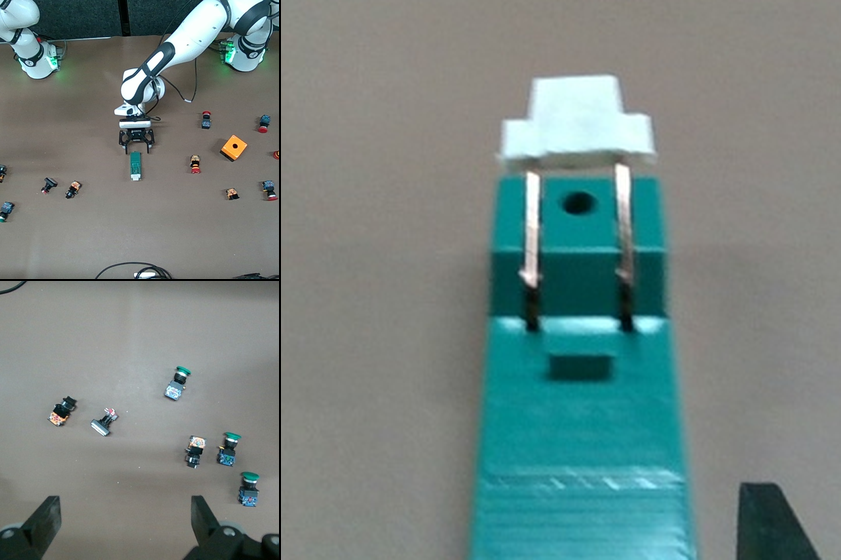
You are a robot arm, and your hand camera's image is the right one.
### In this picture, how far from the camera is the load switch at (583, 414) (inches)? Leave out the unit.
6.8

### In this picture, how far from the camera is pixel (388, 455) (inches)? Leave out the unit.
7.9

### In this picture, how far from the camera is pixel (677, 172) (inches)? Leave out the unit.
10.9

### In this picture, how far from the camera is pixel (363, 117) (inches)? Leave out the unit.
11.8

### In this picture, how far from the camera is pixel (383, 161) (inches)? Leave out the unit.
11.0

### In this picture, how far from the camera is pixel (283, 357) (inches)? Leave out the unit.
8.7

